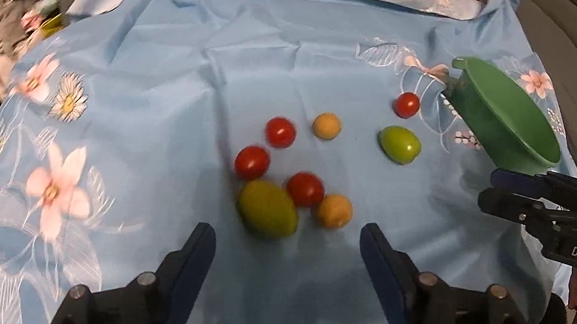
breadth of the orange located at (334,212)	1.0 inches.
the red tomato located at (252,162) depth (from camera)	7.6 inches.
